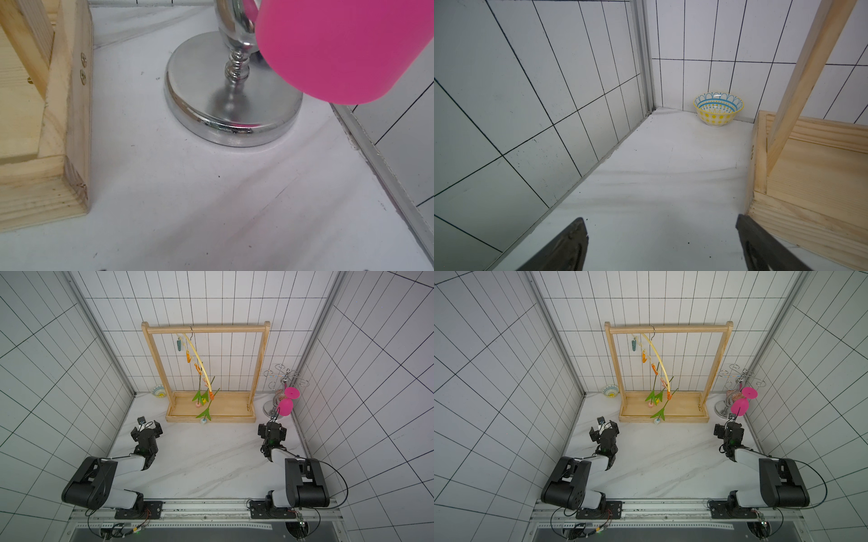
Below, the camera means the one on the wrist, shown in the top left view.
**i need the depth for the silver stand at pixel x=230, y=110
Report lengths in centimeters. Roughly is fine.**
25 cm

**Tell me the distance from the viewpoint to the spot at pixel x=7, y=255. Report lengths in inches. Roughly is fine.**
7 in

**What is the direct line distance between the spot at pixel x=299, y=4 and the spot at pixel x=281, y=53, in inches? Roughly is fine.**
1 in

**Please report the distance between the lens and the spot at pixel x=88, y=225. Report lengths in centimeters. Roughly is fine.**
19 cm

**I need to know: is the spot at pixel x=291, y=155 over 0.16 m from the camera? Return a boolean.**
true

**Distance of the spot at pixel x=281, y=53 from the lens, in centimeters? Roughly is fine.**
13 cm

